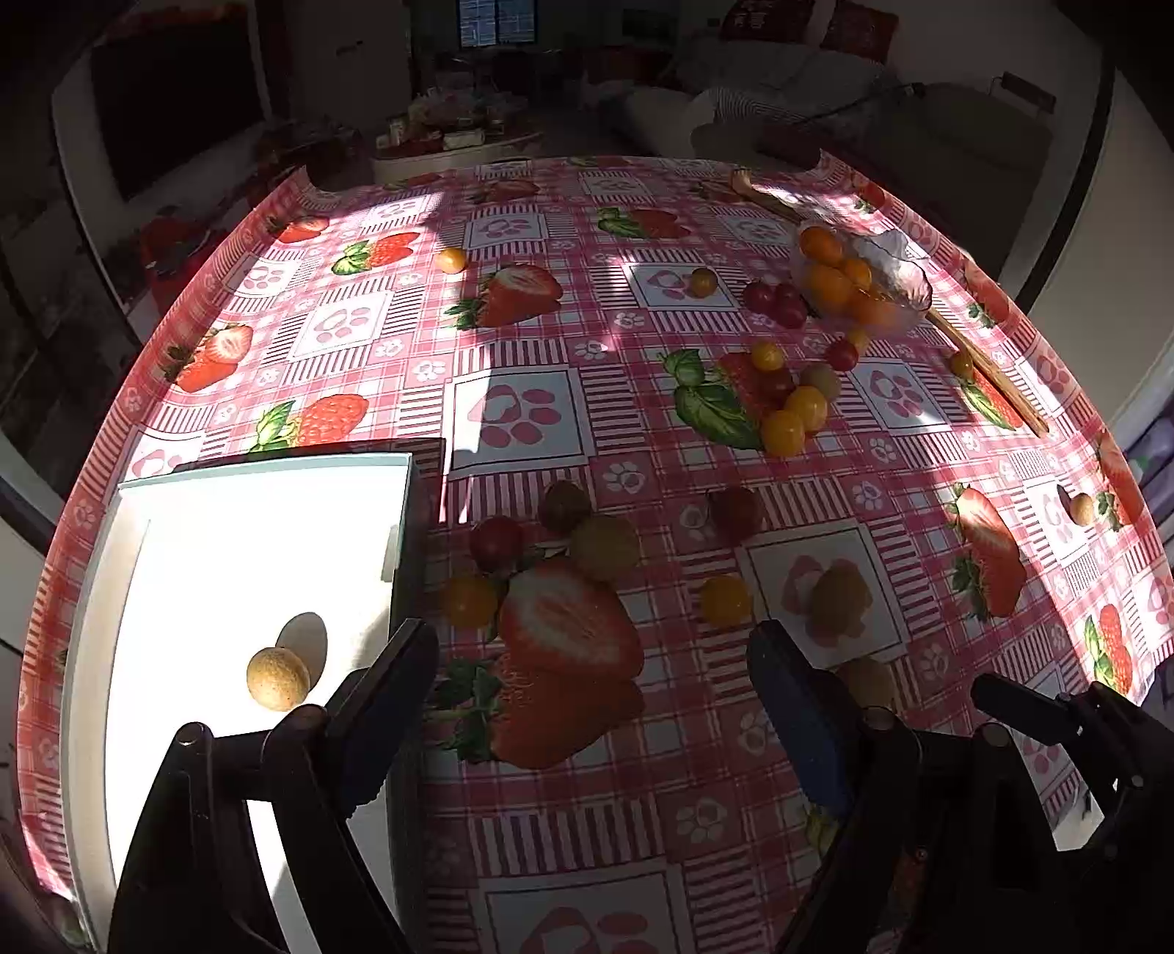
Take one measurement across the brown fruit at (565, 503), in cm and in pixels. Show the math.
True span ≈ 2.1 cm
Opposite edges: (543, 526), (581, 488)
Span in the image = √((581 − 543)² + (526 − 488)²) = 54 px
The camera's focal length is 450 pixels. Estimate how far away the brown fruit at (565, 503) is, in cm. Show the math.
Depth = focal length × true span ÷ span in the image = 450 × 2.1 ÷ 54 = 17.5 cm
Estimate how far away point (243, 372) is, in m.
0.254
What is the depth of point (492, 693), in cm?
15.5
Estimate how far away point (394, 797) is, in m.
0.107
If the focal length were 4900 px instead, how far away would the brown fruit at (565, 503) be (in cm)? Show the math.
Depth = focal length × true span ÷ span in the image = 4900 × 2.1 ÷ 54 = 190.6 cm
